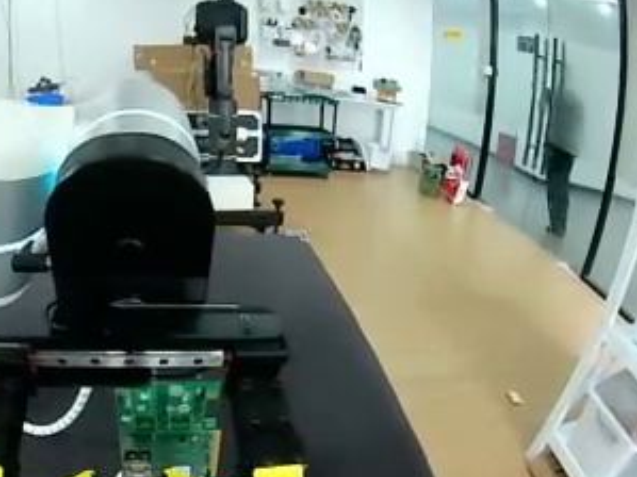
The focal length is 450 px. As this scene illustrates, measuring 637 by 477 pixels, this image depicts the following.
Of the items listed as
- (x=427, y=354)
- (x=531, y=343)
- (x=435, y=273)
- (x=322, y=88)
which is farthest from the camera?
(x=322, y=88)

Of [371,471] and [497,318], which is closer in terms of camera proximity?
[371,471]

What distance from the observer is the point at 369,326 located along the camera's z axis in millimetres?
1980

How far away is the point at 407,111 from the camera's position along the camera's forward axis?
4.44 metres

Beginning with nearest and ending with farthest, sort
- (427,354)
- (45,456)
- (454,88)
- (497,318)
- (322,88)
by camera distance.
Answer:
1. (45,456)
2. (427,354)
3. (497,318)
4. (322,88)
5. (454,88)

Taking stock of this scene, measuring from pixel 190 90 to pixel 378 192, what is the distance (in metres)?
1.71

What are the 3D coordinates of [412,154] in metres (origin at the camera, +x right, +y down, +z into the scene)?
(1.024, -0.879, 4.632)

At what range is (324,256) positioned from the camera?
8.343 ft

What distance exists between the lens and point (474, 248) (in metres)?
3.08

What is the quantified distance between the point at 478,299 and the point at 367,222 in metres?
1.01

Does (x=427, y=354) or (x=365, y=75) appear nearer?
(x=427, y=354)

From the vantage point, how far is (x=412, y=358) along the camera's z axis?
1.81 m

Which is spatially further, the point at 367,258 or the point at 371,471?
the point at 367,258

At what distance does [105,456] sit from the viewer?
335 millimetres

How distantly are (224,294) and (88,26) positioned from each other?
11.340 ft

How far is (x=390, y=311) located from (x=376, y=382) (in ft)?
5.39

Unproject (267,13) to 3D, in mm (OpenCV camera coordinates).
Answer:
(-277, -1953, 3588)

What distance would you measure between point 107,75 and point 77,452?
361.8 centimetres

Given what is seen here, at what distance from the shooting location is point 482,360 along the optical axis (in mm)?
1891

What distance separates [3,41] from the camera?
2817 mm

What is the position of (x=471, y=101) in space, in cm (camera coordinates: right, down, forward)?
(160.1, -134.6, 414.4)

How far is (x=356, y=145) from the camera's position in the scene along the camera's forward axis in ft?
13.85

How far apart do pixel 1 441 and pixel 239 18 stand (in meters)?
2.39
